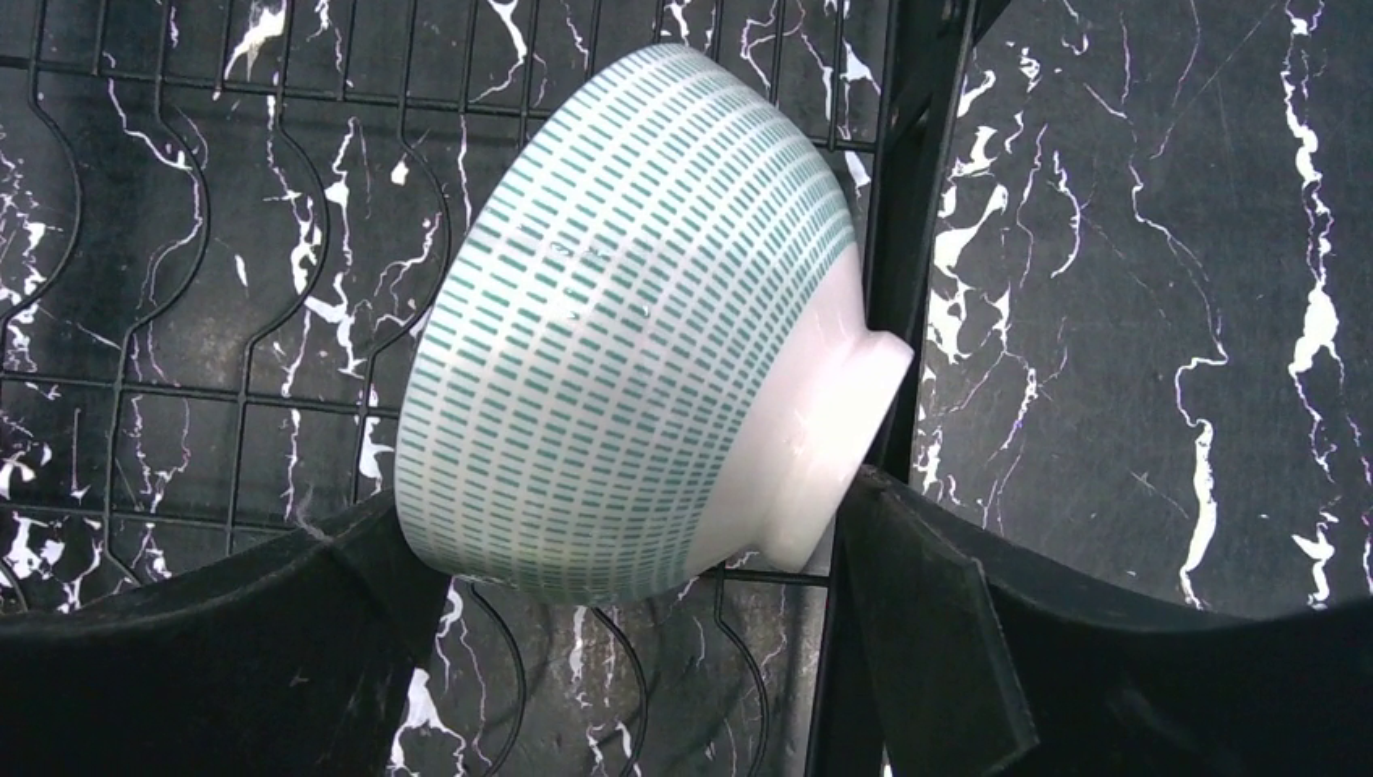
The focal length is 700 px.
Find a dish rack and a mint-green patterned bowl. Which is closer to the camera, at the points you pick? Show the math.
Dish rack: pixel (169, 76), depth ≈ 22.4 cm
Mint-green patterned bowl: pixel (654, 379), depth ≈ 9.8 cm
Comparison: 9.8 < 22.4
Closer: mint-green patterned bowl
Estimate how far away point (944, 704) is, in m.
0.09
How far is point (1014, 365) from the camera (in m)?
0.22
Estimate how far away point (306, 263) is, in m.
0.22
